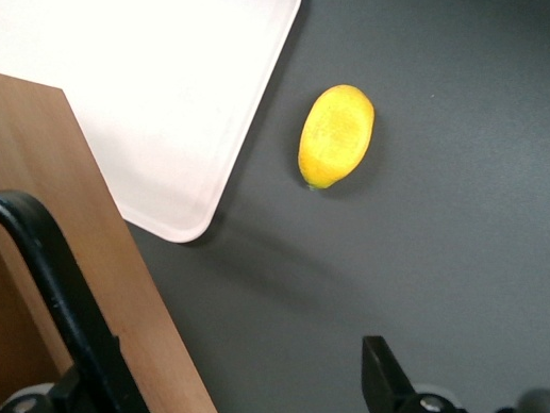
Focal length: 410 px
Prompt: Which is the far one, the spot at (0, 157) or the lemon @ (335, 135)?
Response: That's the lemon @ (335, 135).

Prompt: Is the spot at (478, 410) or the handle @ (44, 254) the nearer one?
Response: Should be the handle @ (44, 254).

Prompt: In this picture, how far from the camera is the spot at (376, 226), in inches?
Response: It's 14.5in away.

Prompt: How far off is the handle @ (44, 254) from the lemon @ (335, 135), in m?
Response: It comes to 0.249m.

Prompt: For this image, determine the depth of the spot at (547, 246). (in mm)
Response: It's roughly 350mm from the lens.

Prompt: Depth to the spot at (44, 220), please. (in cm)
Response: It's about 11.6cm away.

